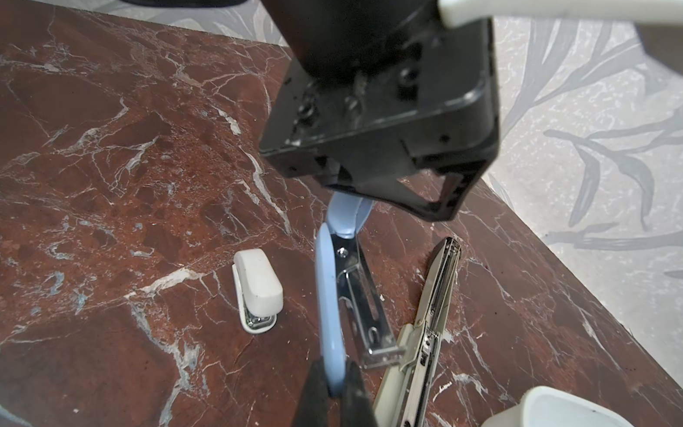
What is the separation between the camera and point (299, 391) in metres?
0.222

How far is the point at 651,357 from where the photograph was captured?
489mm

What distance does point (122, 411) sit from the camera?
0.557 ft

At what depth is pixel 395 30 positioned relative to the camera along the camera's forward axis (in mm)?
75

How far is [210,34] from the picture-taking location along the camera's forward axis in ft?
1.564

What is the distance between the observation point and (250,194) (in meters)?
0.312

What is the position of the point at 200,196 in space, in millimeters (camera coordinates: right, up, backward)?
(-139, 15, -281)

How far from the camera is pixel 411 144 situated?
0.073 meters

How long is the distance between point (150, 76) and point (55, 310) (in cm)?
27.9

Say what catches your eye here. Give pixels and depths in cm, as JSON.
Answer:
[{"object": "opened blue stapler", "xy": [328, 288], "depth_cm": 9.6}]

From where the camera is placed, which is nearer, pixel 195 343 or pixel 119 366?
pixel 119 366

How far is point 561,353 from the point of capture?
394 millimetres

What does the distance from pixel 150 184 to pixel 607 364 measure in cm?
60.8

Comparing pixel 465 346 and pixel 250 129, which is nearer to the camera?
pixel 465 346

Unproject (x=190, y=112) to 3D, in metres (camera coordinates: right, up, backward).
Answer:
(-0.183, 0.115, -0.346)

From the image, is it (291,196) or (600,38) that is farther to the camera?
(600,38)

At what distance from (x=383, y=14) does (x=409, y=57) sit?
0.038ft

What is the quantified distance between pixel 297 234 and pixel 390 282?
0.115 meters
